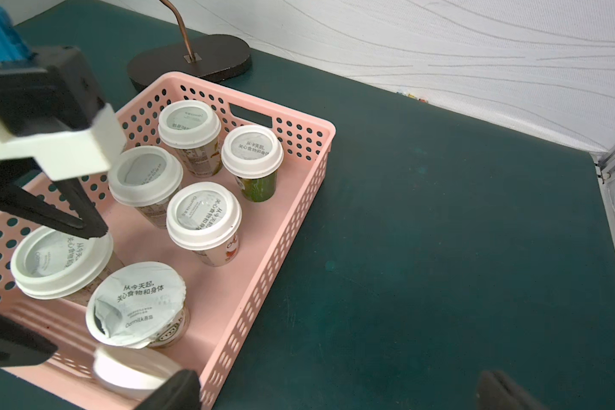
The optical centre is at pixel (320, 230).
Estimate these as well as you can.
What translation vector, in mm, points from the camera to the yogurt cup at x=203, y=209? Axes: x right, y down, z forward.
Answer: -136, -14, 301
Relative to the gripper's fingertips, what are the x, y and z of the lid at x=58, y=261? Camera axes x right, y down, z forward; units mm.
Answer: -248, -20, 163
